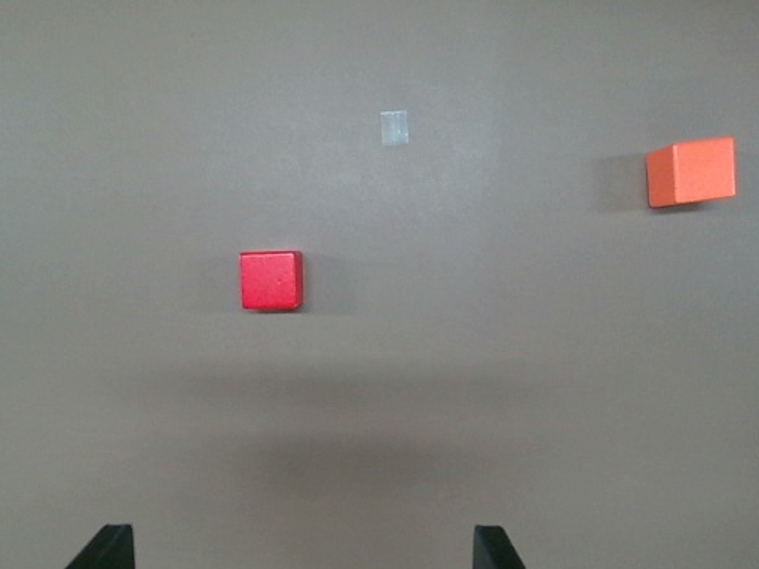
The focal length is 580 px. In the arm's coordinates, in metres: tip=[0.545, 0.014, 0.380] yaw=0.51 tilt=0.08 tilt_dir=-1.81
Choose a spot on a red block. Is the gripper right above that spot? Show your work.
Red block: at (271, 280)
Spot straight below the gripper: (353, 327)
Offset right in the image ≈ -0.071 m
Offset up in the image ≈ 0.049 m
Image right, in the arm's axes = (cos(yaw), sin(yaw)) = (cos(0.51), sin(0.51)) = (0.873, 0.488)
Image up, in the arm's axes = (-sin(yaw), cos(yaw)) = (-0.488, 0.873)
Move = offset right * image right + offset up * image up = -0.071 * (0.873, 0.488) + 0.049 * (-0.488, 0.873) = (-0.086, 0.008) m
Target = tip + move = (0.545, 0.014) + (-0.086, 0.008) = (0.459, 0.022) m
Distance to move = sqrt((-0.086)^2 + 0.008^2) = 0.086 m
Lined up (within 0.02 m)? 0.086 >= 0.02, so no
